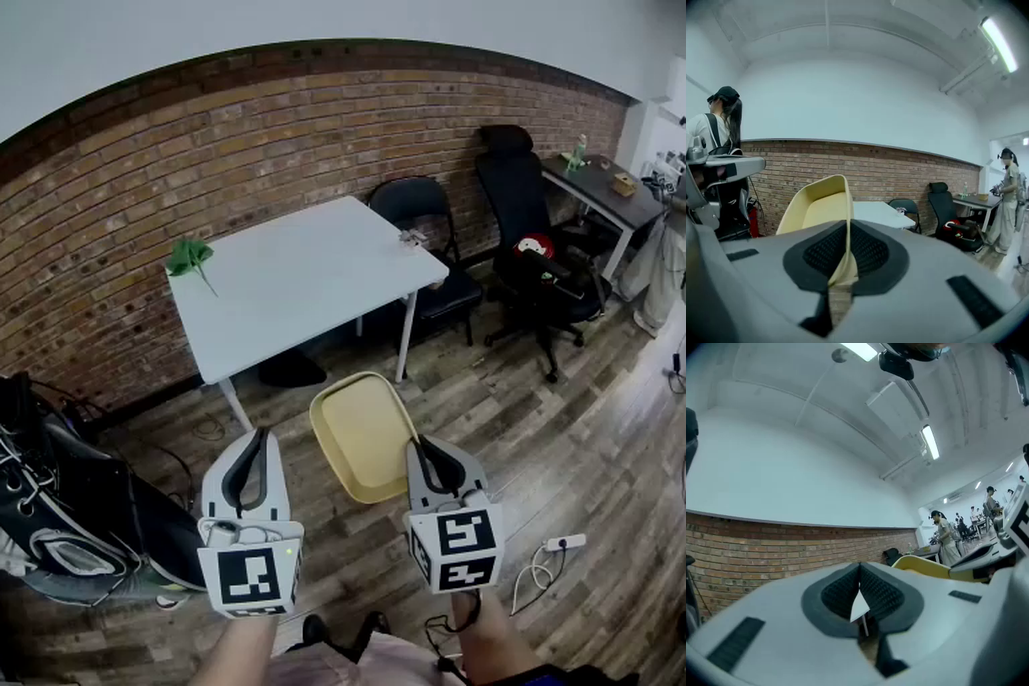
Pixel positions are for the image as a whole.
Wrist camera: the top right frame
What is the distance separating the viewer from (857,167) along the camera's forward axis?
1.173 m

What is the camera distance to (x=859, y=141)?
3.408ft

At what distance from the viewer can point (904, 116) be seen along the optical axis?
1.142 metres

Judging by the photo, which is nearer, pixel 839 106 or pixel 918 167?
pixel 839 106

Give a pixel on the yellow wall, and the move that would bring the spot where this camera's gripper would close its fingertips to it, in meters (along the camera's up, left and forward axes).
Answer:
(816, 204), offset (-0.014, 0.064, 0.078)

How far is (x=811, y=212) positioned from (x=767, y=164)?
1.308 meters

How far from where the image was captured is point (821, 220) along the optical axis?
154mm

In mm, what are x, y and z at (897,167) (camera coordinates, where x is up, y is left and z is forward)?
(55, -511, 1262)

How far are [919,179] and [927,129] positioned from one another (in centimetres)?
71.3

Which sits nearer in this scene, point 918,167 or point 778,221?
point 778,221

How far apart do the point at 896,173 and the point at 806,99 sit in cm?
141.1

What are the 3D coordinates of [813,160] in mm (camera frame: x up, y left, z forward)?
(127, 508, 1083)

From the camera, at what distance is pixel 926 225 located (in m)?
1.375

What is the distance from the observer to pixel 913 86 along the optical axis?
119.5 cm

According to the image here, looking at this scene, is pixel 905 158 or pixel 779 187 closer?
pixel 779 187

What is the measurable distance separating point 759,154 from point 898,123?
1.792 m

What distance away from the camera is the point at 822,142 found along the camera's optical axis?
110.1cm

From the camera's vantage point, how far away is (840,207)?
0.526 ft
